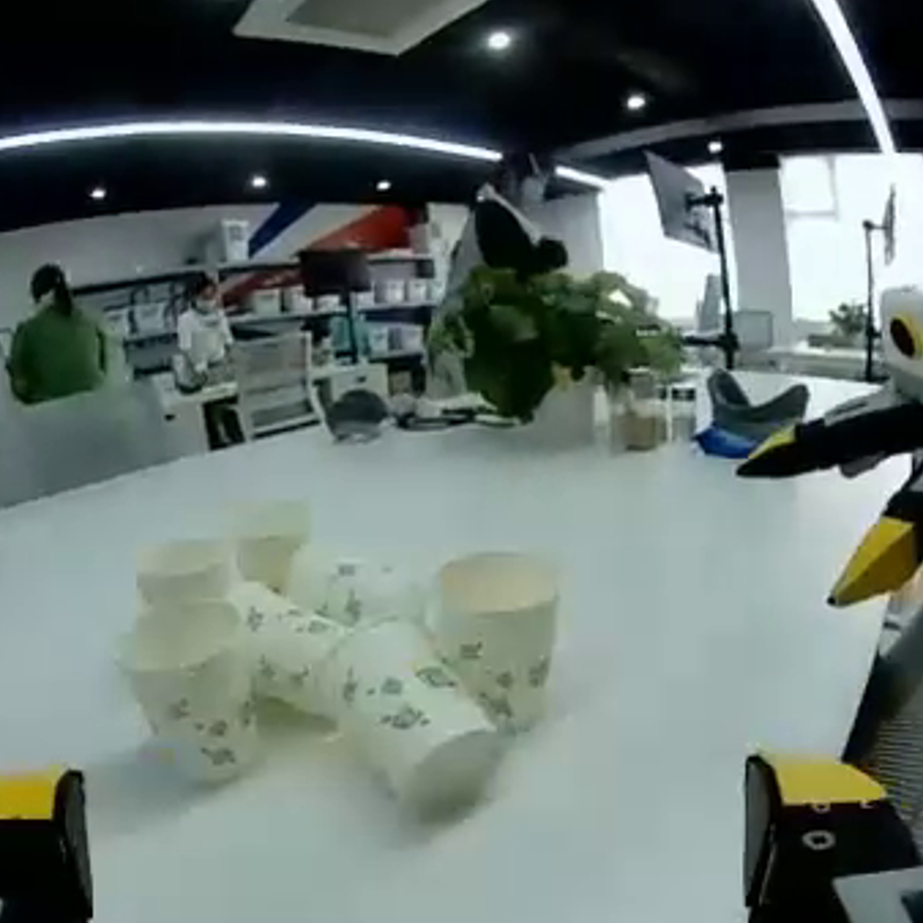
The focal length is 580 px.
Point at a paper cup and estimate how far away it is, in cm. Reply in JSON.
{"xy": [498, 596], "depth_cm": 28.0}
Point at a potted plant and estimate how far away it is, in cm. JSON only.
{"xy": [536, 337], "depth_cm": 82.1}
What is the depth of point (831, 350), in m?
2.950
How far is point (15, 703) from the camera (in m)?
0.338
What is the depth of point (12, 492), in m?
0.962
